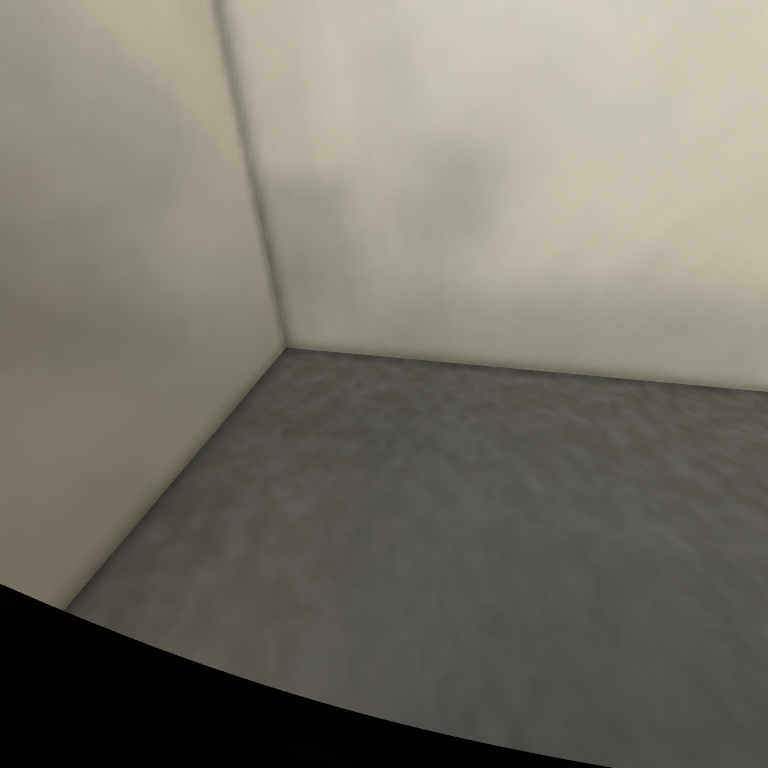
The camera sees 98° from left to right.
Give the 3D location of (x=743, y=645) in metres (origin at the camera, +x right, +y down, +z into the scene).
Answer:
(0.420, 0.305, 0.384)

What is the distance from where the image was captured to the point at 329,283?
813 mm

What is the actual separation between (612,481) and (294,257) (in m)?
0.805

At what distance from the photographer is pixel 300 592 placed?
0.430 meters

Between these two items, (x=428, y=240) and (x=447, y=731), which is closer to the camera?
(x=447, y=731)

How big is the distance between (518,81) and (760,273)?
596 millimetres

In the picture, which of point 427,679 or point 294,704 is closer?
point 294,704

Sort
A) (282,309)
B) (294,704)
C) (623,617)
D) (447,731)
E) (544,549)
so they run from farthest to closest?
(282,309) > (544,549) > (623,617) > (447,731) > (294,704)

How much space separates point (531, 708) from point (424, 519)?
9.11 inches

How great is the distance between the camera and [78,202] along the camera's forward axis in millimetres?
382

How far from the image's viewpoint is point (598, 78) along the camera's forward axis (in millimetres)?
530

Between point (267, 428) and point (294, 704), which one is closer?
point (294, 704)

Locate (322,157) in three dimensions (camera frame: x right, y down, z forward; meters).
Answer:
(-0.124, -0.455, 0.661)

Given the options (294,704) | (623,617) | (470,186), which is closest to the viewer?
(294,704)

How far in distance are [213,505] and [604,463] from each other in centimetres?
68.8

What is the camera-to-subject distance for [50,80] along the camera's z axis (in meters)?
0.344

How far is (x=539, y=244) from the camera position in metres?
0.682

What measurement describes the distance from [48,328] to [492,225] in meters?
0.723

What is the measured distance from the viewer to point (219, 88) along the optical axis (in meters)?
0.584

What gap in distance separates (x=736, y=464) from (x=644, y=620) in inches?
16.00

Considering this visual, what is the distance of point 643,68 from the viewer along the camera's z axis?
1.691ft

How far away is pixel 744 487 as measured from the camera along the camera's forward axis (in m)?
0.561

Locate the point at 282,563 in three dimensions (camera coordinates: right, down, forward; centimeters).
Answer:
(-14.2, 25.1, 46.0)
